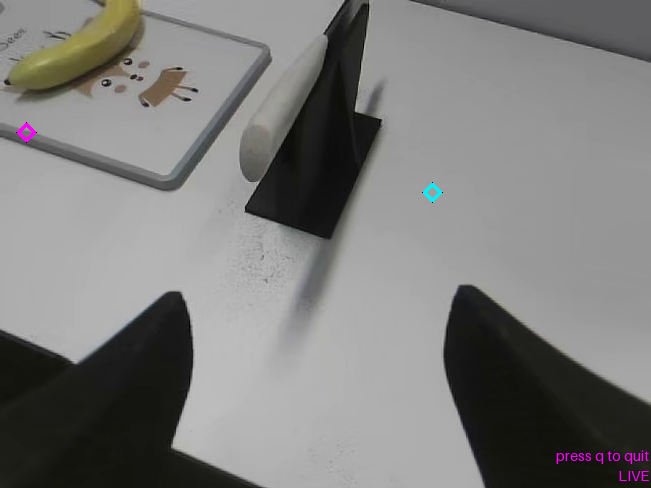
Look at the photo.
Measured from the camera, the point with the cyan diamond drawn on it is 44.1 cm away.
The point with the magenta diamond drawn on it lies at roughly 44.9 cm from the camera.
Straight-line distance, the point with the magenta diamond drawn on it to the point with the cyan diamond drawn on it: 36.5 cm.
